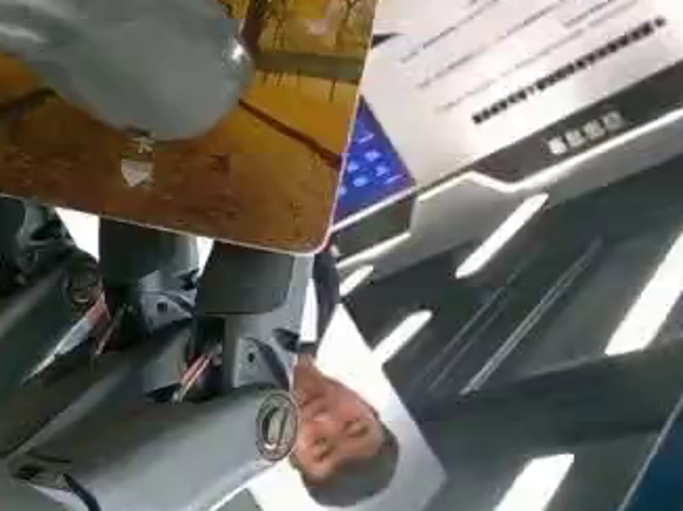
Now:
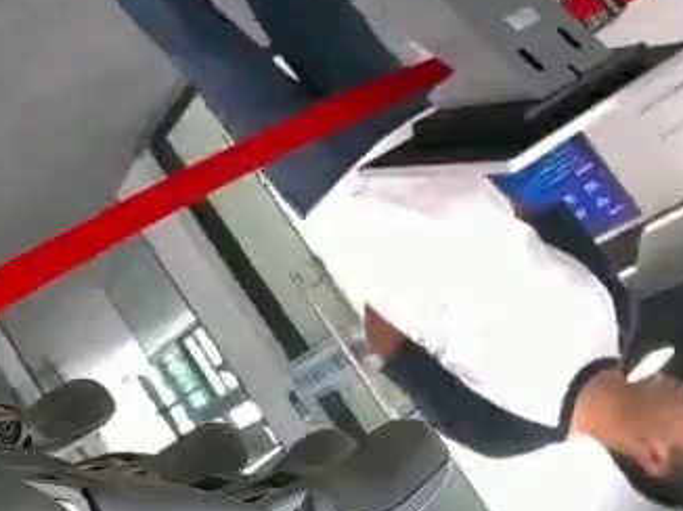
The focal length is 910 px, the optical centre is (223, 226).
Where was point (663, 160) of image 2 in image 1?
[436, 133]
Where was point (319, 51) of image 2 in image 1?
hidden
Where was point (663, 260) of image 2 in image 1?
[431, 228]
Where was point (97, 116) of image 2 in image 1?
out of view
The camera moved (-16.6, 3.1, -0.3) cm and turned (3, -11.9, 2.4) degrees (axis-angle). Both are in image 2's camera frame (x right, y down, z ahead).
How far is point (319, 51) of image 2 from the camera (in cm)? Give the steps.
Same point in image 1: hidden, so can't triangulate
Depth ≈ 170.2 cm
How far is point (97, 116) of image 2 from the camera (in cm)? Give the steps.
Same point in image 1: out of view, so can't triangulate
Depth ≈ 310.3 cm
